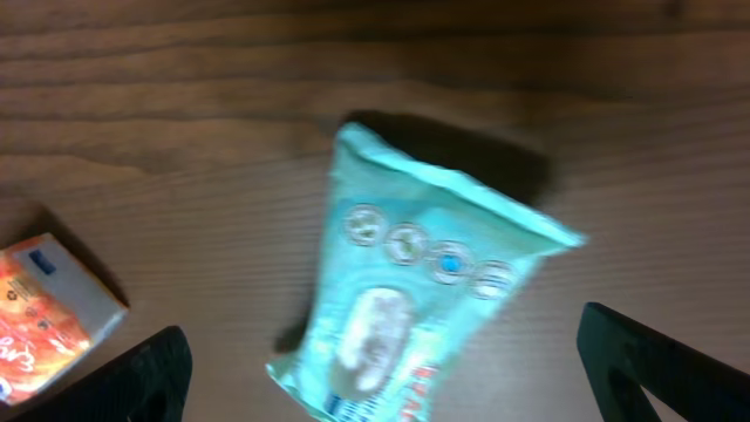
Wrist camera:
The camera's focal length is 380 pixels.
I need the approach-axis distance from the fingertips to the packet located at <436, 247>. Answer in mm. Approximately 33 mm.
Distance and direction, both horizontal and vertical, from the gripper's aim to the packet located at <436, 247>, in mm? Right 20 mm, then up 10 mm.
